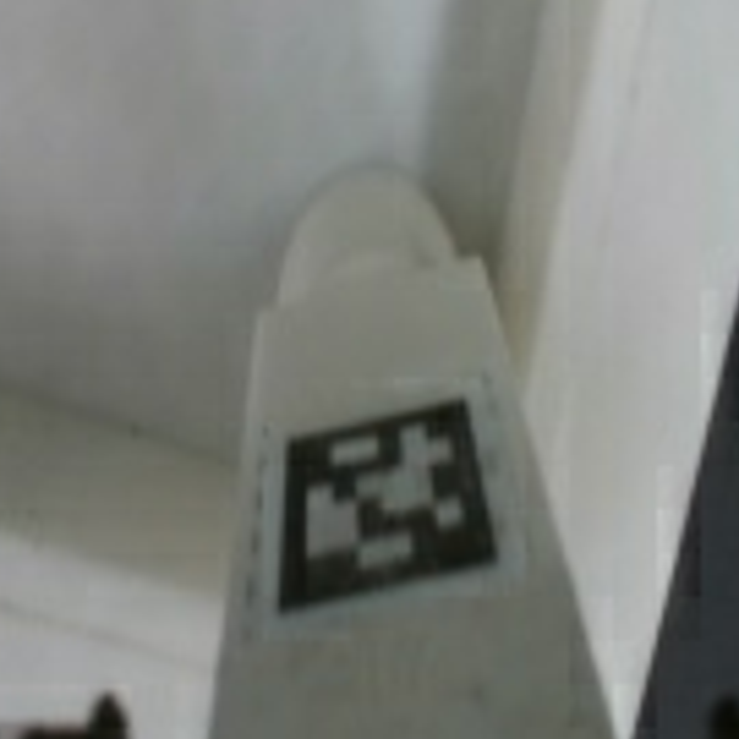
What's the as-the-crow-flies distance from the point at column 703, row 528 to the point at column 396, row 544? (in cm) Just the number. 10.2
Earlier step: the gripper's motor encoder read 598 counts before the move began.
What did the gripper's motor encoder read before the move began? It read 598 counts.
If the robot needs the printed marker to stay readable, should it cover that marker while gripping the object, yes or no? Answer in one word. No
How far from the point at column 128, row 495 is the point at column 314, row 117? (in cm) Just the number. 4.6
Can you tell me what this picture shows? A blurry close-up shows a pale, tapering object with a rounded end and a square black-and-white marker on it, against whitish surfaces.
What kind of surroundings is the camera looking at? It is looking at plain, pale white and grey surfaces, with a dark area along the right side.
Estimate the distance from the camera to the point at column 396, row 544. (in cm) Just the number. 8.2
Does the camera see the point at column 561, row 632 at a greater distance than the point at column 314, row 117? no
